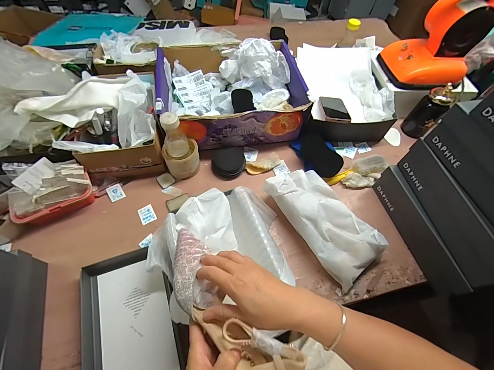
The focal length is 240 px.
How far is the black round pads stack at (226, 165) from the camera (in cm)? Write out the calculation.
Edges: (211, 163), (245, 163)
Physical size ≈ 9.8 cm
Apparent size = 245 - 211 = 34 px
Distance from the camera = focal length · physical size / apparent size = 240 · 9.8 / 34 = 69.2 cm
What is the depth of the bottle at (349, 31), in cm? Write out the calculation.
Edges: (357, 18), (344, 47)
Physical size ≈ 10.5 cm
Apparent size = √((357 - 344)² + (47 - 18)²) = 32 px
Distance from the camera = focal length · physical size / apparent size = 240 · 10.5 / 32 = 78.8 cm
